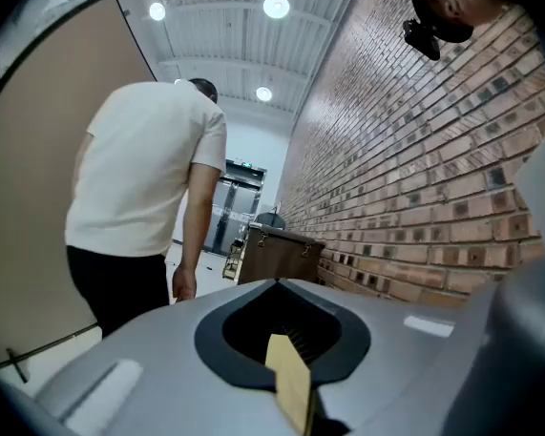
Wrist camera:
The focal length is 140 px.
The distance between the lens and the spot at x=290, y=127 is 175 in.
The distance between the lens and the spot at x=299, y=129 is 125 in.
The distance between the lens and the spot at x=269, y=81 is 131 in.
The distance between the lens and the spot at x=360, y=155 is 28 in.
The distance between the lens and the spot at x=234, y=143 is 165 in.
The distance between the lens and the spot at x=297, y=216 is 67 in.
